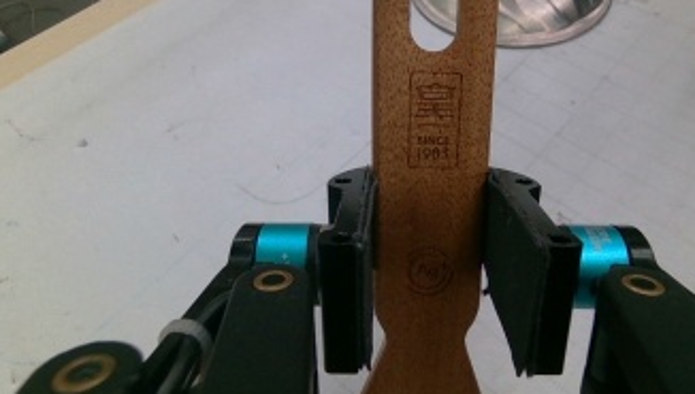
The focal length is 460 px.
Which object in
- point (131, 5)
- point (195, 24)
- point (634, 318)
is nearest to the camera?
point (634, 318)

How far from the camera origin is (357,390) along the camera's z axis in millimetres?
198

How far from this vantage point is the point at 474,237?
95mm

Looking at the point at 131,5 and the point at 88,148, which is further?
the point at 131,5

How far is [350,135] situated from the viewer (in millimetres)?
274

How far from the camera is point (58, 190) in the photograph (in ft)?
0.912

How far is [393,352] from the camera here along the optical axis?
0.329 feet

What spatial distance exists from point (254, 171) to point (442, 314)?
0.189 m

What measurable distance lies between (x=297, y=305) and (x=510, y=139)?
22.3cm

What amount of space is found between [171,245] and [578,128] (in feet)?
0.765

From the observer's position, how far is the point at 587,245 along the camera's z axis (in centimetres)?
7.6

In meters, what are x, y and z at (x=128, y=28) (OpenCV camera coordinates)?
(-0.163, -0.127, 0.357)

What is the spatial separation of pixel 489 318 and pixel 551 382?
3.6 cm

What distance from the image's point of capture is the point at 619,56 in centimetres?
28.3

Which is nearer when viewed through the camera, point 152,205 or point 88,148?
point 152,205

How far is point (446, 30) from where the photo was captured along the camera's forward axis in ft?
1.026

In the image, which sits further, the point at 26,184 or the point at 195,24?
the point at 195,24

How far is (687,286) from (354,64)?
0.739 ft

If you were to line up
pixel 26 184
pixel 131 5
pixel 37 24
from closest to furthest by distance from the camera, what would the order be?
pixel 26 184 → pixel 131 5 → pixel 37 24

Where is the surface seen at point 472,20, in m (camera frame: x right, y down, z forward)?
(0.024, -0.034, 0.087)

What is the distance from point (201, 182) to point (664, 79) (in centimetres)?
28.5

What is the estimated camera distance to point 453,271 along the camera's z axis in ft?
0.317

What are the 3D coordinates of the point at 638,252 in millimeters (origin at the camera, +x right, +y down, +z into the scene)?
(49, 9, 74)
